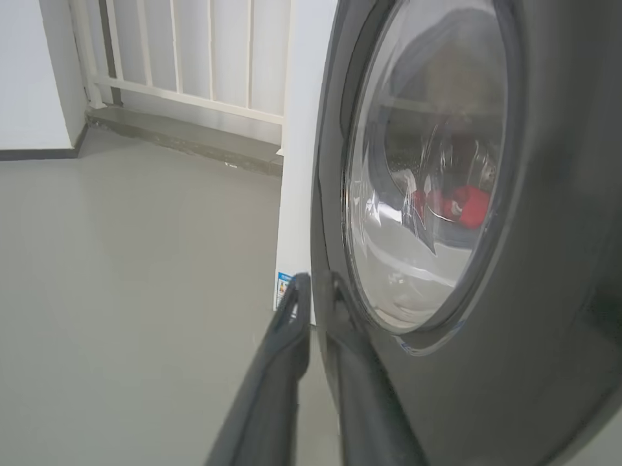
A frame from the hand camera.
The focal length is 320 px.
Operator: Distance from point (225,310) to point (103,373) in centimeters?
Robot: ~24.0cm
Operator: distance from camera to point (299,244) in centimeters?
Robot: ~59.2cm
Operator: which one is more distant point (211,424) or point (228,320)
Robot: Point (228,320)
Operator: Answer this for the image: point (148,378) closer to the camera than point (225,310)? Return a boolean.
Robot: True
